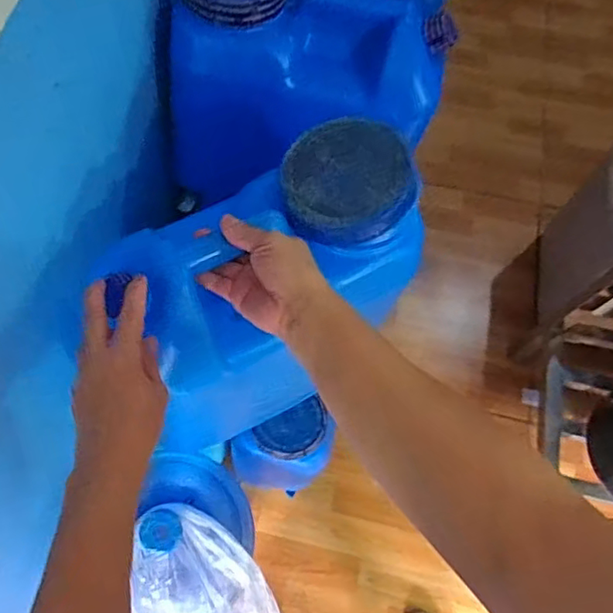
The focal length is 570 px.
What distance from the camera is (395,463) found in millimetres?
360

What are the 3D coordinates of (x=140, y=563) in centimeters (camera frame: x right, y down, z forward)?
(-23.0, 34.9, 73.0)

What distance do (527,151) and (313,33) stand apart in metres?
1.302

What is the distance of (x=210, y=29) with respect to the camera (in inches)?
25.97

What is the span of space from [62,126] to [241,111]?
0.300m

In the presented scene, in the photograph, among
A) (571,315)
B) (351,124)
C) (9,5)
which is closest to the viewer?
(9,5)

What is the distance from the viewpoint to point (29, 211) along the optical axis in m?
0.449

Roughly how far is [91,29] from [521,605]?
540 millimetres

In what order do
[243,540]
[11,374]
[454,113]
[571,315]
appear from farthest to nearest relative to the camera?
[454,113], [571,315], [243,540], [11,374]

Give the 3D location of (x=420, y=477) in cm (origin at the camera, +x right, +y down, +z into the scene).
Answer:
(6.4, 10.3, 35.2)

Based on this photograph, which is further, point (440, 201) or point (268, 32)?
point (440, 201)

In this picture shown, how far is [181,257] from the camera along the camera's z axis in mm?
467

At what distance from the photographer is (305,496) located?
1.216 metres

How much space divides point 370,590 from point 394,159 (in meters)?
0.972

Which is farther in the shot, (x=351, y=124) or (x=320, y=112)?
(x=320, y=112)

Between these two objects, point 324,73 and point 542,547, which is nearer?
point 542,547

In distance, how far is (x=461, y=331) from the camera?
5.127 ft

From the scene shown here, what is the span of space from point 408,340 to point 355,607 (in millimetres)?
617

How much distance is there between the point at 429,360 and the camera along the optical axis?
1444 mm

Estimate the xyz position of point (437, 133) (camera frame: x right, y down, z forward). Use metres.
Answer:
(0.391, -0.548, 1.931)

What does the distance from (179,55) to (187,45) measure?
0.017m

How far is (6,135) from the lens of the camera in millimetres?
394

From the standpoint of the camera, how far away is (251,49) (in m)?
0.674
